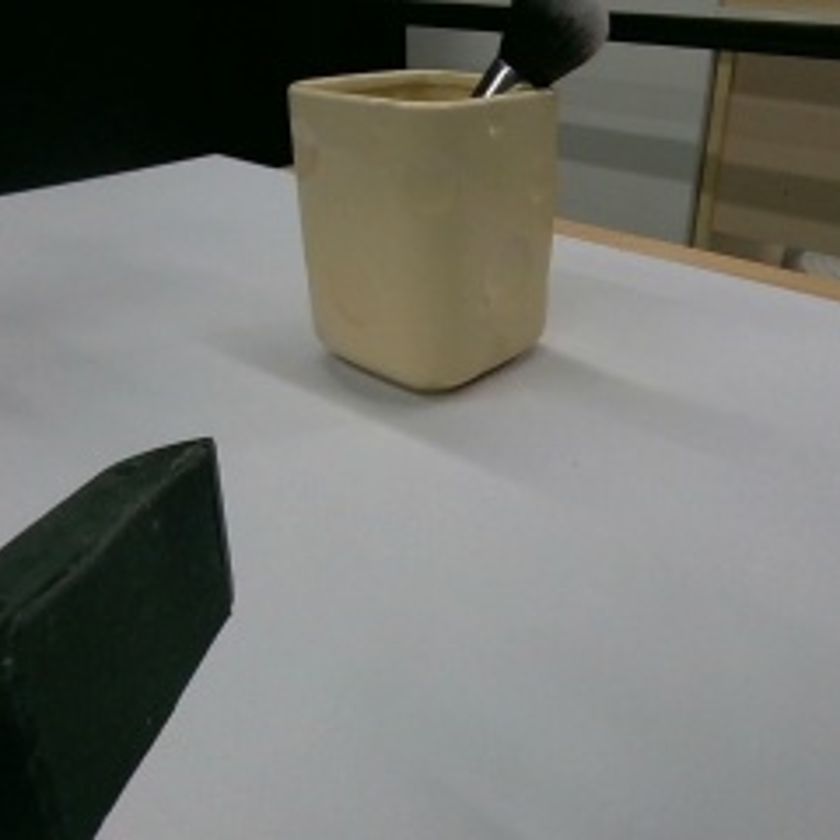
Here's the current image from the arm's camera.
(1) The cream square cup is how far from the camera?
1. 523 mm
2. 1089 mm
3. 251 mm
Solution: 3
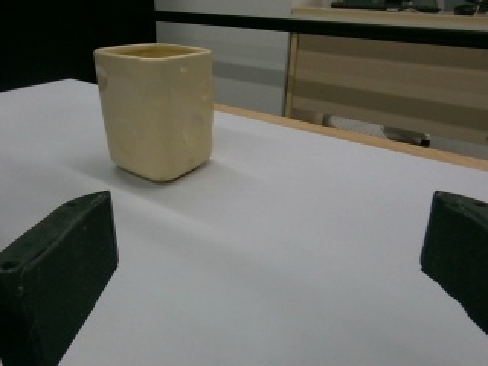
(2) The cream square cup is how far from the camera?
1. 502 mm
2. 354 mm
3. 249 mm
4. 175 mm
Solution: 3
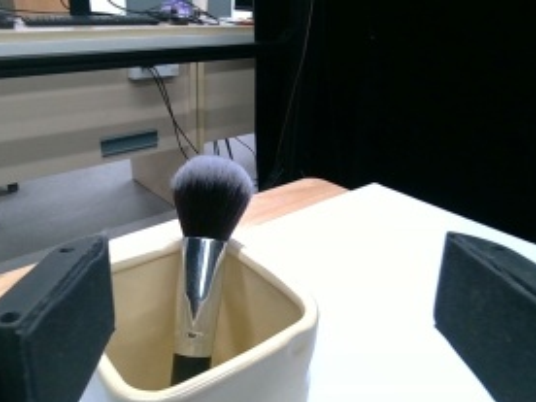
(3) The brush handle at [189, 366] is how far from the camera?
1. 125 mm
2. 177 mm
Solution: 2
